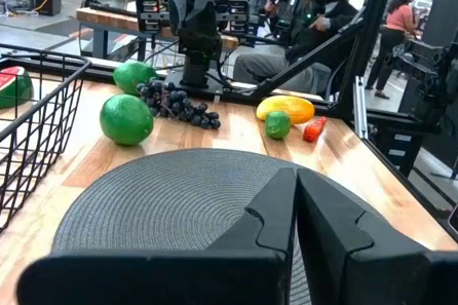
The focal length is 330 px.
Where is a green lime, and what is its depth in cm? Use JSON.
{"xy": [125, 115], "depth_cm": 46.2}
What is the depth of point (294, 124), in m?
0.71
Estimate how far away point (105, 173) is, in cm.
41.5
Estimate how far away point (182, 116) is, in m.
0.61
